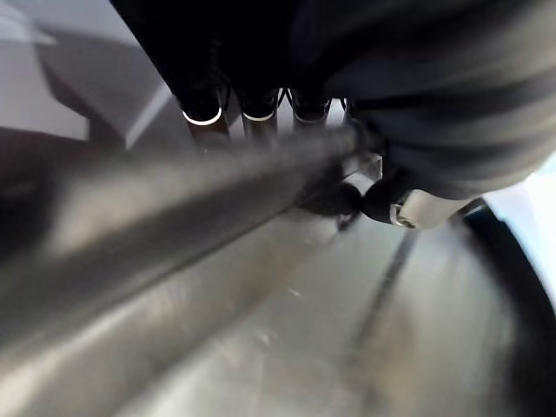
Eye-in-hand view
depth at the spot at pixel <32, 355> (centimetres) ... 7.3
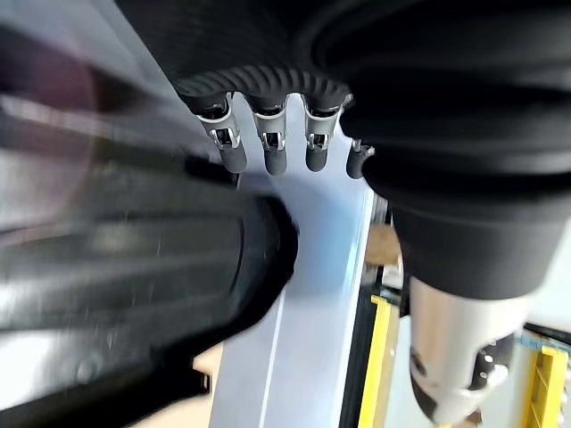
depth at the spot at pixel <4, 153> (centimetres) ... 14.0
